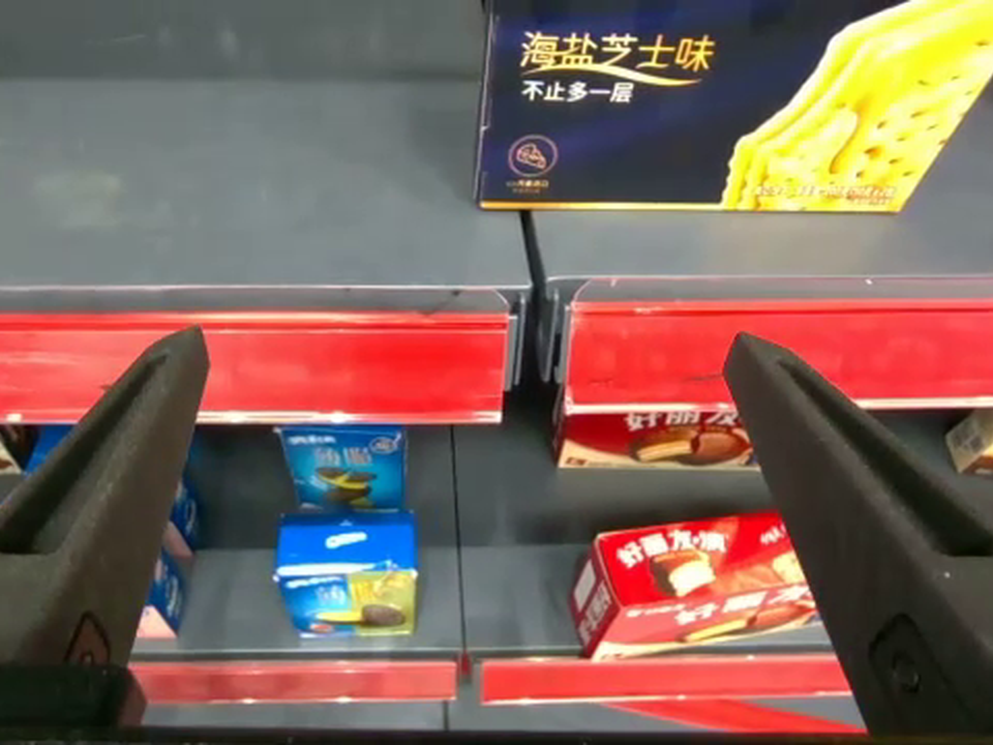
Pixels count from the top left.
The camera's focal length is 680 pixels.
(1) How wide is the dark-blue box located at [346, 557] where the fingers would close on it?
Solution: approx. 102mm
